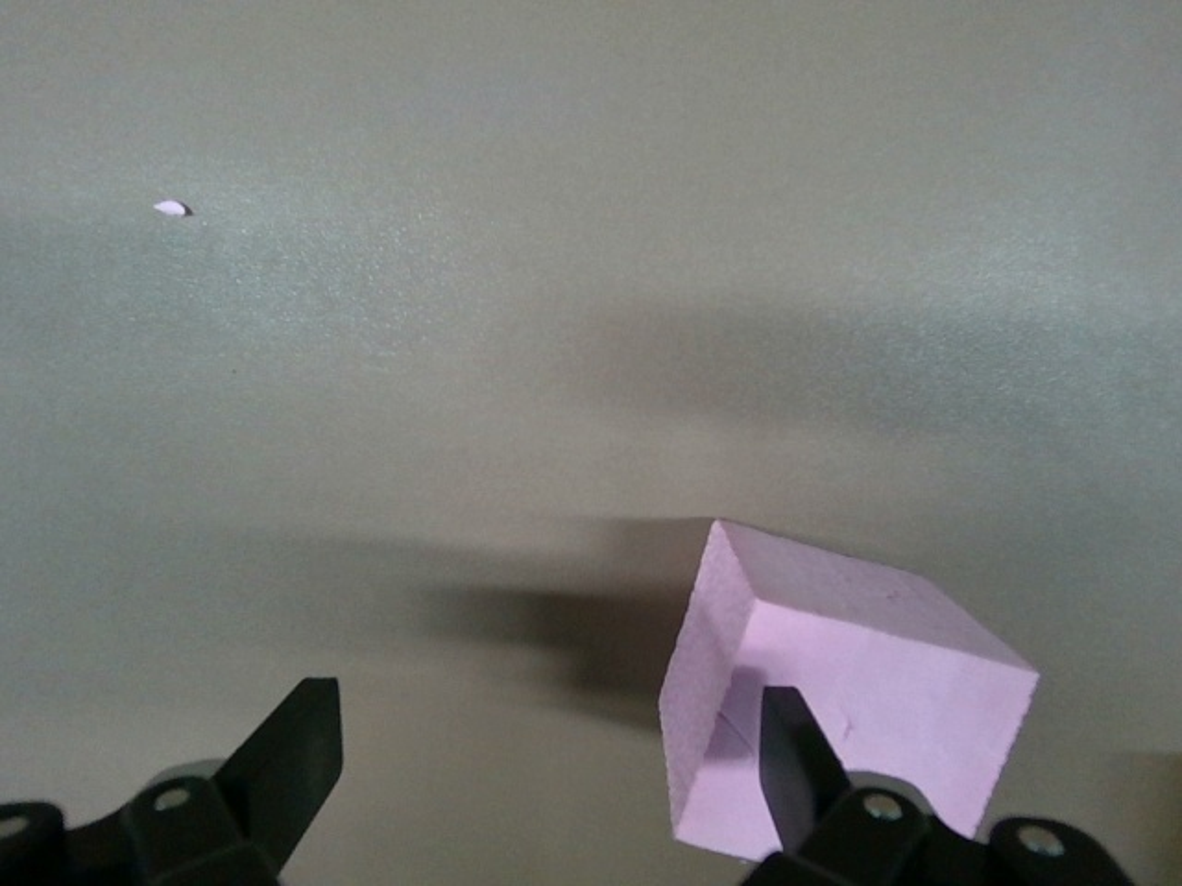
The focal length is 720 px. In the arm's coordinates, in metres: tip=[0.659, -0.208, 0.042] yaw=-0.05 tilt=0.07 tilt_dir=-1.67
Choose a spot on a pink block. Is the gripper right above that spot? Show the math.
Pink block: at (916, 696)
Where the gripper would land: (562, 635)
Offset right in the image: about 0.079 m
Offset up in the image: about 0.011 m (measured in the arm's xy plane; from this camera angle, the point appears below the landing spot)
Image right, in the arm's axes = (cos(yaw), sin(yaw)) = (cos(-0.05), sin(-0.05)) = (0.999, -0.050)
Image up, in the arm's axes = (-sin(yaw), cos(yaw)) = (0.050, 0.999)
Move = offset right * image right + offset up * image up = 0.079 * (0.999, -0.050) + 0.011 * (0.050, 0.999) = (0.079, 0.007) m
New position = tip + move = (0.659, -0.208) + (0.079, 0.007) = (0.738, -0.201) m
Distance to move = sqrt(0.079^2 + 0.007^2) = 0.079 m
Lined up (within 0.02 m)? 0.079 >= 0.02, so no
